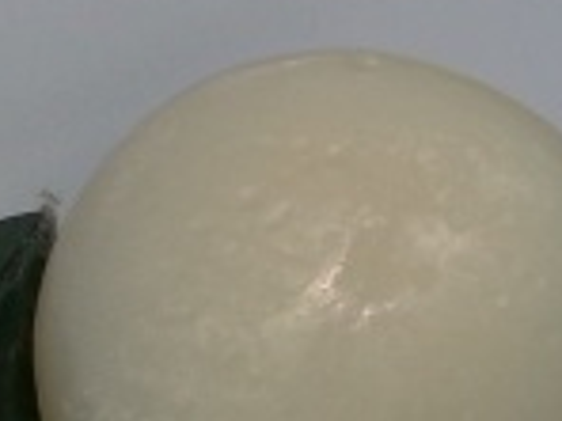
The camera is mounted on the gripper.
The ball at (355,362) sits 7.1 centimetres from the camera.
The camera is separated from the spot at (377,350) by 7.1 centimetres.
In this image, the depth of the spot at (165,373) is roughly 7.3 centimetres.
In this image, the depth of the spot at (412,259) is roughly 7.4 centimetres.
